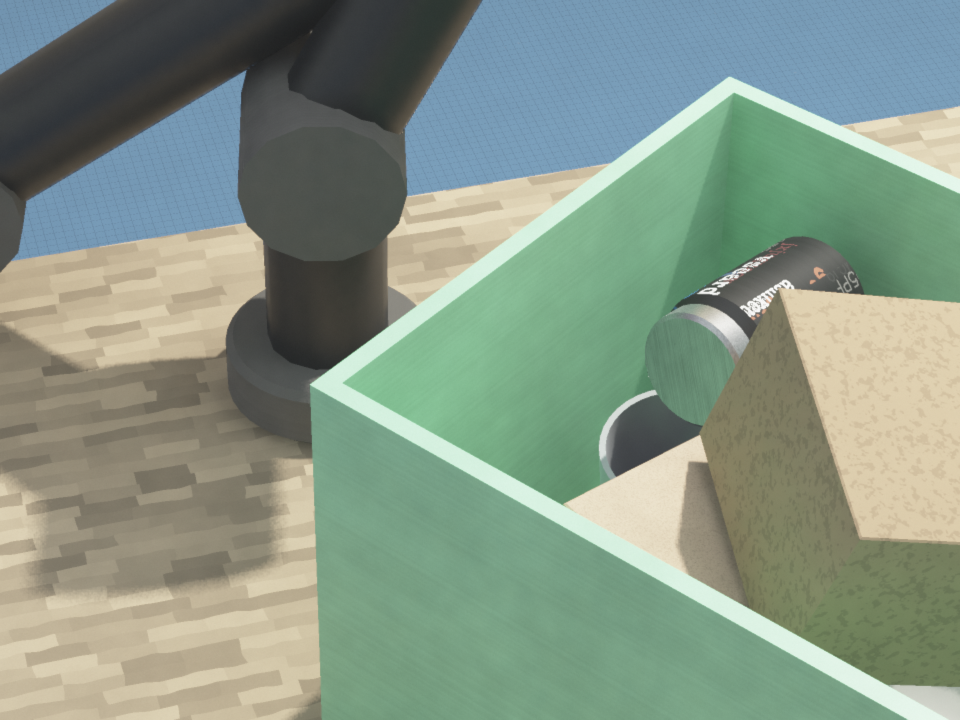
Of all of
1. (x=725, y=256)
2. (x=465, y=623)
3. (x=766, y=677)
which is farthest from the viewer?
(x=725, y=256)

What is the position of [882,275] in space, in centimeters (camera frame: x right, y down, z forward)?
(19.1, -4.0, 133.3)

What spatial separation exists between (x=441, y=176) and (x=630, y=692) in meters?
1.640

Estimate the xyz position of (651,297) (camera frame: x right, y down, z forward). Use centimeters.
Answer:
(8.3, -3.0, 135.9)

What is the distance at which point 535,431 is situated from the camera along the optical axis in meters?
1.322

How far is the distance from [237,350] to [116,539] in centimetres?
12.6

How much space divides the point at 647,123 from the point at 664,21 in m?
0.190

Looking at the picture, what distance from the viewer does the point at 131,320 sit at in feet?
5.079

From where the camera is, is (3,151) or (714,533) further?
(3,151)

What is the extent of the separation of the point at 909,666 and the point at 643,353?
28.2 centimetres

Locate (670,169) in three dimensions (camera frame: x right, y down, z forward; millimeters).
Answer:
(90, -90, 1318)

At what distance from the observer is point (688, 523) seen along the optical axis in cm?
119.2

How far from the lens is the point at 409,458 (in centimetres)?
114.7

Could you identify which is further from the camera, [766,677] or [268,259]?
[268,259]

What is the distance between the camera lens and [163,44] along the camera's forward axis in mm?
1387

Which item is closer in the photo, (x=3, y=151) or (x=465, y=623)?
(x=465, y=623)

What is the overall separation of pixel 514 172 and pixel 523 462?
4.708 ft

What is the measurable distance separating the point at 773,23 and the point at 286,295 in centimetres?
160.1

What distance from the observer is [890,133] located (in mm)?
1695

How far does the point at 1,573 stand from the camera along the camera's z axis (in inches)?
54.84

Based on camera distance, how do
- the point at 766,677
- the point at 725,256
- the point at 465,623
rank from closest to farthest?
the point at 766,677 → the point at 465,623 → the point at 725,256

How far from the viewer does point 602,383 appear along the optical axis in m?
1.356

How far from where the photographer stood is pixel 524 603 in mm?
1145
